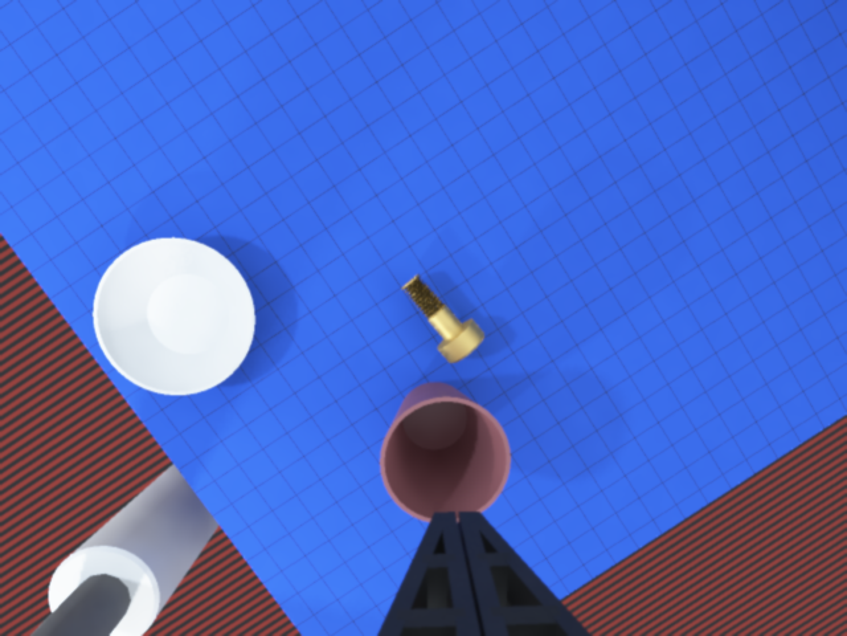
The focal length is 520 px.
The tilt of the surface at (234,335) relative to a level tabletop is 43°.
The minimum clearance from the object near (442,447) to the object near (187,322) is 13 cm.
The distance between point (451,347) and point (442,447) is 10 cm.
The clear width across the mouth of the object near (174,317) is 12 cm.
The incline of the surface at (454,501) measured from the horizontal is 82°.
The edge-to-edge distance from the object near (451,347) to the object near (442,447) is 2 cm.
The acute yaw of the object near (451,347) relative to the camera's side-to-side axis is 50°.
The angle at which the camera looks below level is 84°.
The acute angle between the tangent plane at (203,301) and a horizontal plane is 0°.
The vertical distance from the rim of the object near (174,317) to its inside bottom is 3 cm.
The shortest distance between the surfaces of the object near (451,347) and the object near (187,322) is 12 cm.
